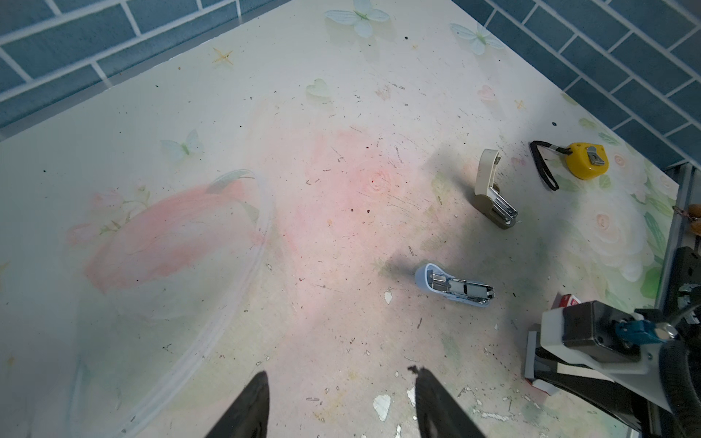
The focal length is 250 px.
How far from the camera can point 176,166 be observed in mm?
283

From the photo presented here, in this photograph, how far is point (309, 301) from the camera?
0.263m

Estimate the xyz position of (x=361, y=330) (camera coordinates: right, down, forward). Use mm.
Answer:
(21, 92, 263)

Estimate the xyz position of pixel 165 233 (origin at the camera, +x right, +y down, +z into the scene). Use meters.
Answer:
(-0.183, -0.006, 0.258)

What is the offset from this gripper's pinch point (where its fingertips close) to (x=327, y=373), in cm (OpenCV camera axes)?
(-1.3, 7.3, 15.0)

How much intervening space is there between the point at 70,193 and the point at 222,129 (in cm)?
16.4

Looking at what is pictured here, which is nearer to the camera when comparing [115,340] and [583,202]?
[115,340]

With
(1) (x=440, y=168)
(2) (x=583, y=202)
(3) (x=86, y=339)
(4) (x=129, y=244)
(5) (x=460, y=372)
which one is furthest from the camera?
(2) (x=583, y=202)

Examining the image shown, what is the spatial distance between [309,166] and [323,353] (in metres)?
0.206

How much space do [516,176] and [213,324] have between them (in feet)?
1.486

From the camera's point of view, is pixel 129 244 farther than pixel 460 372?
No

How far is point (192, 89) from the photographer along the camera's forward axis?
320 millimetres

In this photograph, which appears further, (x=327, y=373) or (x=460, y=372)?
(x=460, y=372)

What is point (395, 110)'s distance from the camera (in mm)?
376

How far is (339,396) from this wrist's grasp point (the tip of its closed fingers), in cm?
17.3

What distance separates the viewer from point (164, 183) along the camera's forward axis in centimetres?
27.4

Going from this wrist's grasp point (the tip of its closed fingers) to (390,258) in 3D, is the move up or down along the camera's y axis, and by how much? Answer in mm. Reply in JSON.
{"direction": "up", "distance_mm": 28}

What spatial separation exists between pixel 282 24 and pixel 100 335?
0.448 metres

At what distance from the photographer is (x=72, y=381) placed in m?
0.206

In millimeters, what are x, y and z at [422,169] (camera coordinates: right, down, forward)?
(115, -91, 349)

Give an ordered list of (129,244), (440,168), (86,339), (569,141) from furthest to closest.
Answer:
(569,141)
(440,168)
(129,244)
(86,339)

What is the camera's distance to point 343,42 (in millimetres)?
403

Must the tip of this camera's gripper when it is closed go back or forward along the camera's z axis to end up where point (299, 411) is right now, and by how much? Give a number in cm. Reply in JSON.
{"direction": "forward", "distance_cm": 13.6}

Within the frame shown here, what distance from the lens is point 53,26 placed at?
10.18 inches

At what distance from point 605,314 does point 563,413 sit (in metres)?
0.189

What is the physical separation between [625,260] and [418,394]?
1.606 feet

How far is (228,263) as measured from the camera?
0.260 metres
